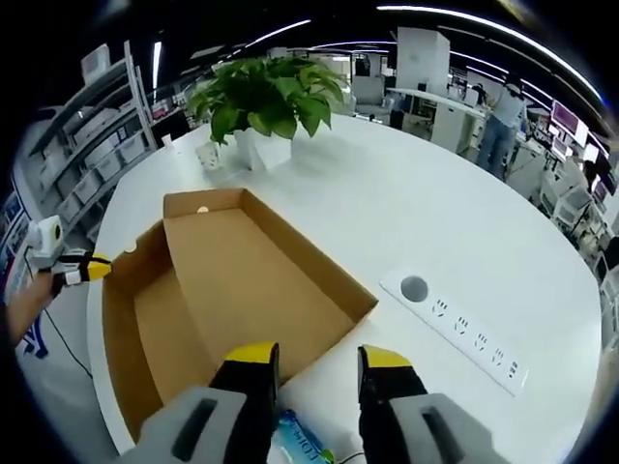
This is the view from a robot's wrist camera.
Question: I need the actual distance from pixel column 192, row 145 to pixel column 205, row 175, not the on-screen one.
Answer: 502 millimetres

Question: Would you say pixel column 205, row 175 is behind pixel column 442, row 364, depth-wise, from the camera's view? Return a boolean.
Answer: true

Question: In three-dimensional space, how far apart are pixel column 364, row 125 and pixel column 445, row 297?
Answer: 748 millimetres

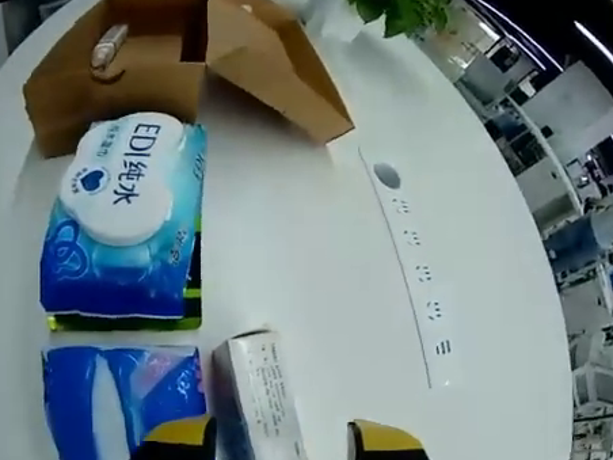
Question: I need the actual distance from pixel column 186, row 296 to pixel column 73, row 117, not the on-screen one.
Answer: 184 millimetres

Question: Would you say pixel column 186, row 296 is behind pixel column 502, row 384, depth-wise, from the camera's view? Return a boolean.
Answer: false

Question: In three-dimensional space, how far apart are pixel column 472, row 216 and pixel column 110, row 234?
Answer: 470 millimetres

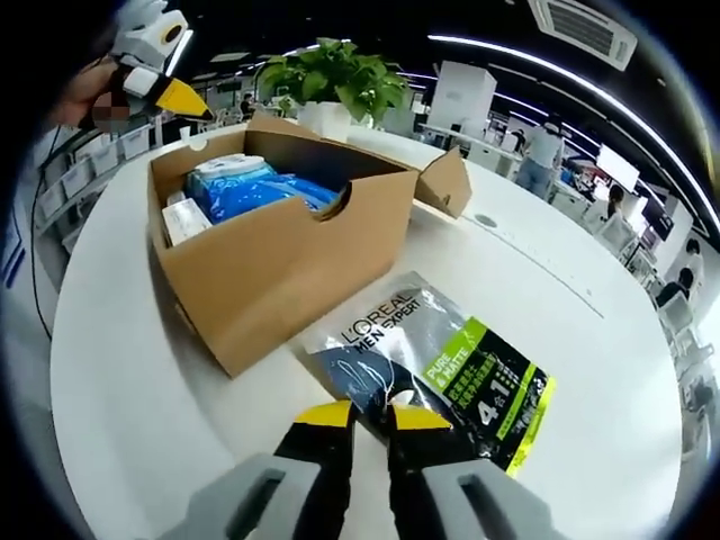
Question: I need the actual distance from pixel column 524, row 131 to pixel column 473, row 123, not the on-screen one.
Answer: 1772 millimetres

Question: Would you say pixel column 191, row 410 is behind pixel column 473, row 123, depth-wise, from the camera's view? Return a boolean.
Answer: false

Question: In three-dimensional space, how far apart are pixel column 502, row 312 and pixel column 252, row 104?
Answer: 6728 millimetres

